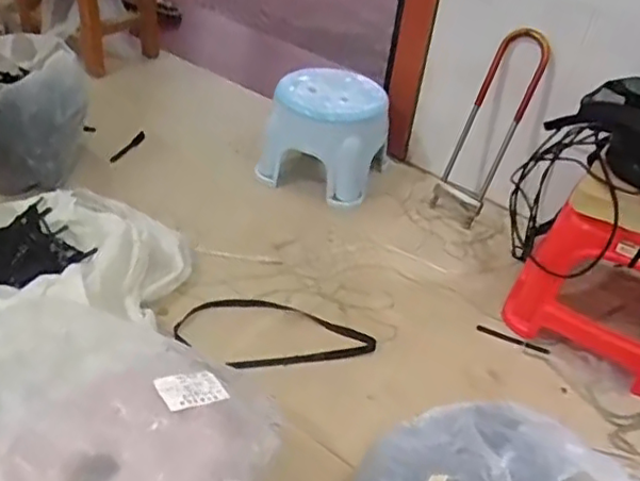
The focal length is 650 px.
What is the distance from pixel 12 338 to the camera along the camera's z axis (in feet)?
2.687

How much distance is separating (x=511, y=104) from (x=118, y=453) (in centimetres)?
105.7

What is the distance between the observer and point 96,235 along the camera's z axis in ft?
3.623

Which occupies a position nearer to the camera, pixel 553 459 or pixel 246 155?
pixel 553 459

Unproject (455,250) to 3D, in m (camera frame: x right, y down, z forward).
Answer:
(0.280, 0.021, 1.349)

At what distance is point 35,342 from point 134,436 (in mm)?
234

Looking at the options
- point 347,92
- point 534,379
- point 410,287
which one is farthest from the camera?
point 347,92

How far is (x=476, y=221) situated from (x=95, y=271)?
2.626 feet

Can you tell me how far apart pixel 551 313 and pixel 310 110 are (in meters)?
0.610

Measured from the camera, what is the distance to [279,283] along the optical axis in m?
1.204

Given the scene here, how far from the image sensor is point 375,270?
1.249 metres

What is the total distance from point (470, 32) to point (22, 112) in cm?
87.5

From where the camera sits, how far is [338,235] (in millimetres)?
1303

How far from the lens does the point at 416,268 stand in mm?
1252

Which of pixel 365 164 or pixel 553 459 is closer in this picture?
pixel 553 459

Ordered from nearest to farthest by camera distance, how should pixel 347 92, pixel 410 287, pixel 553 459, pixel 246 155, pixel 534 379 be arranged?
pixel 553 459 → pixel 534 379 → pixel 410 287 → pixel 347 92 → pixel 246 155

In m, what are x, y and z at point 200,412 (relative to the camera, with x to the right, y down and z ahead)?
(-0.131, 0.188, 0.714)

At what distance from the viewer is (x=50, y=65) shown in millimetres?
1227

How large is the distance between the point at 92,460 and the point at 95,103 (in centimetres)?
110.9

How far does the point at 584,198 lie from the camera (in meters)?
1.015

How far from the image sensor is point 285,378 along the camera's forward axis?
1.008 m

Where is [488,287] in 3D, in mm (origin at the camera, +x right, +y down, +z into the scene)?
(326, 92, 1262)
